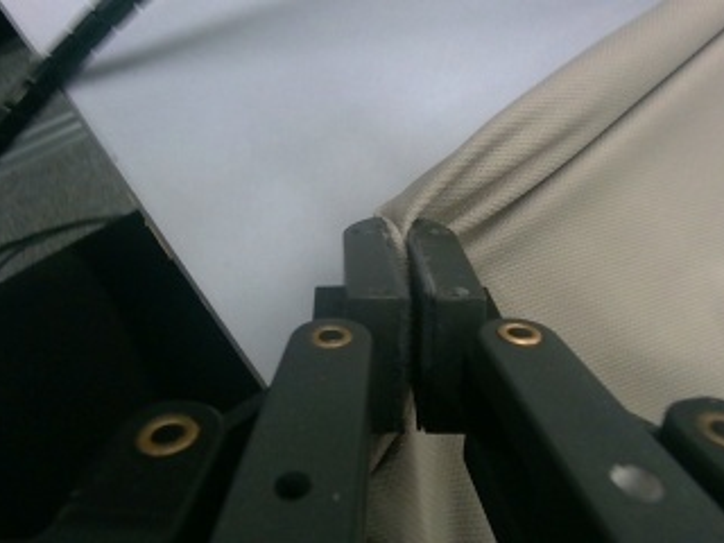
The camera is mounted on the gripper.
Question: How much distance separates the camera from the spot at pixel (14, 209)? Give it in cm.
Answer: about 102.2 cm

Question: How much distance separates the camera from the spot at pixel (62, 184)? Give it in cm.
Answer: about 105.3 cm

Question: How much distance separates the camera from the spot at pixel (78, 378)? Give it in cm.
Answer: about 23.2 cm

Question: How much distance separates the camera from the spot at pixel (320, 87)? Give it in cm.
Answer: about 19.3 cm

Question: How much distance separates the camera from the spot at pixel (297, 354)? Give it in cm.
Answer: about 7.1 cm

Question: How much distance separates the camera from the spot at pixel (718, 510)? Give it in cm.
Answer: about 4.6 cm

